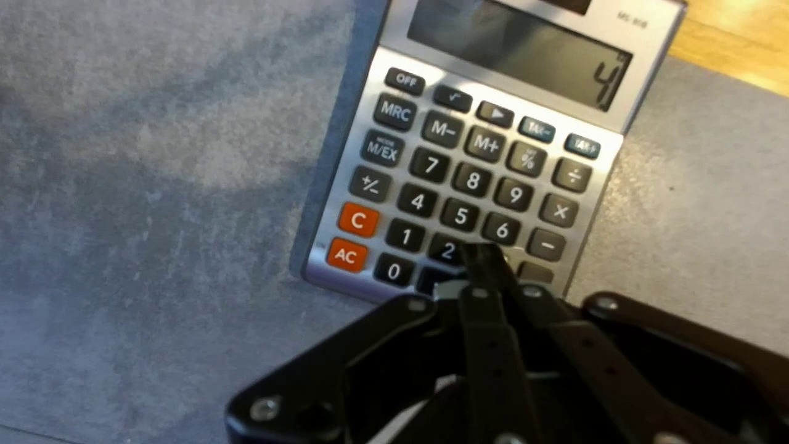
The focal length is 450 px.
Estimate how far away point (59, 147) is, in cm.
17.5
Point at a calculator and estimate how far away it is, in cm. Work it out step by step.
Location: (461, 193)
Opposite edges: (360, 99), (607, 180)
Size in the image = √((607 − 360)² + (180 − 99)²) = 260 px
Physical size ≈ 10.1 cm
Depth = focal length × physical size ÷ size in the image = 450 × 10.1 ÷ 260 = 17.5 cm
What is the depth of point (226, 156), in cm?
18.0
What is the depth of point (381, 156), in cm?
16.9
